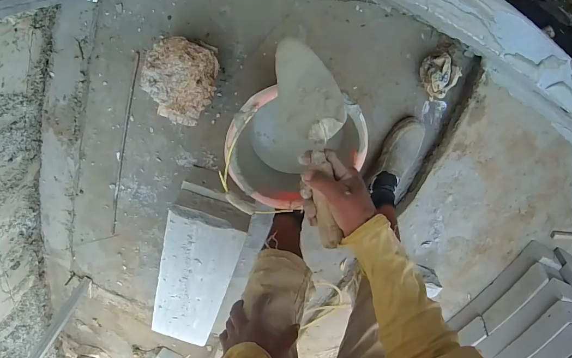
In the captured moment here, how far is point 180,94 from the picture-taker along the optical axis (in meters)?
0.62

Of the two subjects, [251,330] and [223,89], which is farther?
[223,89]

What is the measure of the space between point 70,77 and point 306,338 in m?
1.28

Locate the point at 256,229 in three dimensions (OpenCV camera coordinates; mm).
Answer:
(-96, 170, 1105)

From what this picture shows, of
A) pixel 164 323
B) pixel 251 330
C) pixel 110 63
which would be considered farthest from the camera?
pixel 164 323

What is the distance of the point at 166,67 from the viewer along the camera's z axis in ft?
1.92

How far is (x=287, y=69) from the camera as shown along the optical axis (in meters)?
0.47

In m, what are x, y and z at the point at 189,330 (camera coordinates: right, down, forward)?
(-0.303, 0.526, 1.024)

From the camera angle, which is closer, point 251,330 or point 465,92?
point 251,330

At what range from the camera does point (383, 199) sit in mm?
826

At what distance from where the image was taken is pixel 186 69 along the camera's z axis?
1.942 ft

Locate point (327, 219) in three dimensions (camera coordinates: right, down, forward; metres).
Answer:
(0.056, 0.055, 0.446)

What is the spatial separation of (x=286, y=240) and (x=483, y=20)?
1.990 ft

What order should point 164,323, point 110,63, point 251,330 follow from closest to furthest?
point 251,330 < point 110,63 < point 164,323

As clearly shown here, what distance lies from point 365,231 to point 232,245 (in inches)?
18.66

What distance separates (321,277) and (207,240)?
519 mm

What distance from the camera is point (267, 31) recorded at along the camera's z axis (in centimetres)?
74.5

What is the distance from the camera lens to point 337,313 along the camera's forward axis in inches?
47.13

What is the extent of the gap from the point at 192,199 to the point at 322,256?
0.52m

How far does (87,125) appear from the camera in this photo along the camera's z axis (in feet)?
2.93

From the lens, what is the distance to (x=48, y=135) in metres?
0.87

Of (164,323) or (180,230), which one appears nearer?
(180,230)

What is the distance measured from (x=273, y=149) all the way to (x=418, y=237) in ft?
1.81
